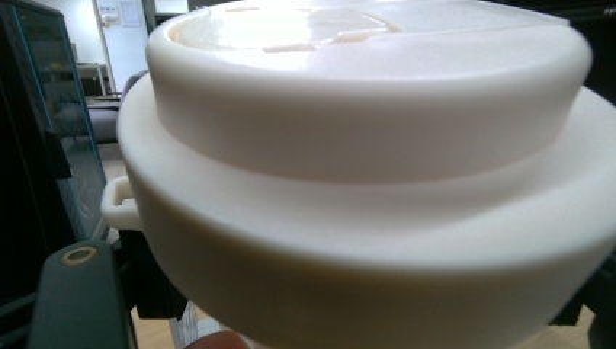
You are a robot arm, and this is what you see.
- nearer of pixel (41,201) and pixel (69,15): pixel (41,201)
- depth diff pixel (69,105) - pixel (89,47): -2.25 metres
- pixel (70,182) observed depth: 1.31 metres
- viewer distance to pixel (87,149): 1.60 metres
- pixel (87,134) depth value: 1.62 metres
